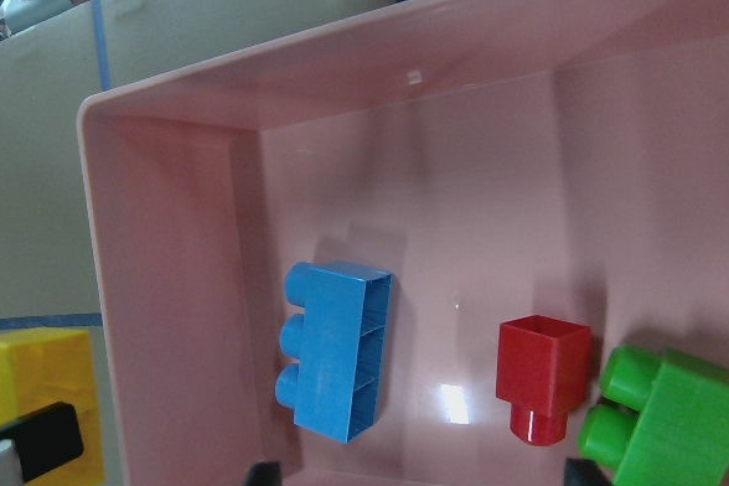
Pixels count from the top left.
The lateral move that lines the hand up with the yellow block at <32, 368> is 6.3 inches left.
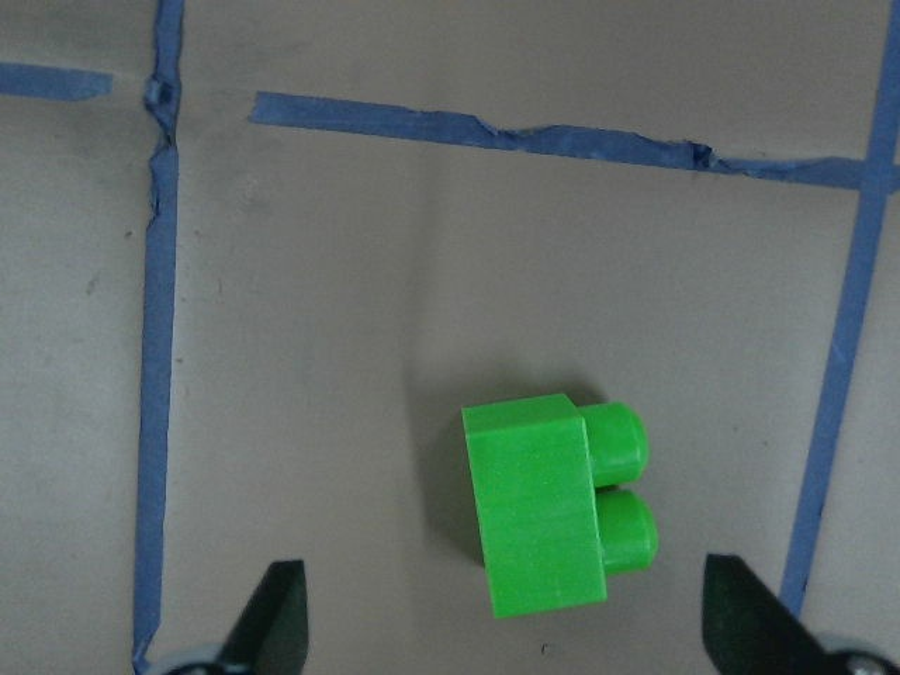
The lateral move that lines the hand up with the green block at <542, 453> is 0.6 inches right.
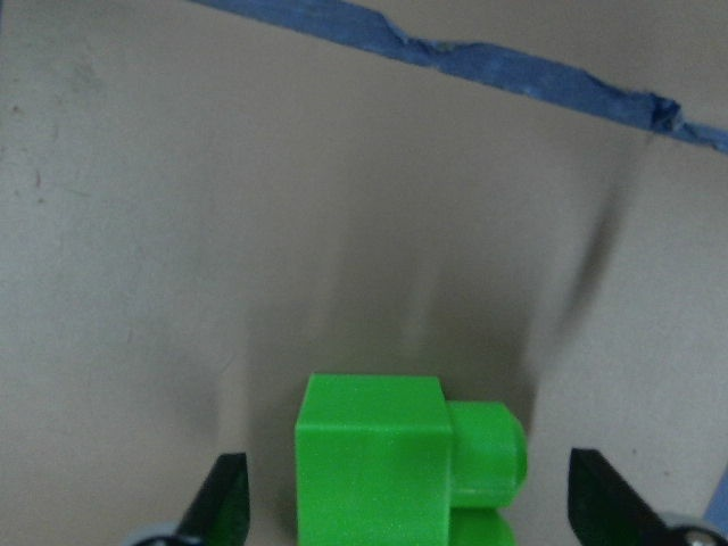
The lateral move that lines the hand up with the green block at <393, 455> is 0.2 inches left.
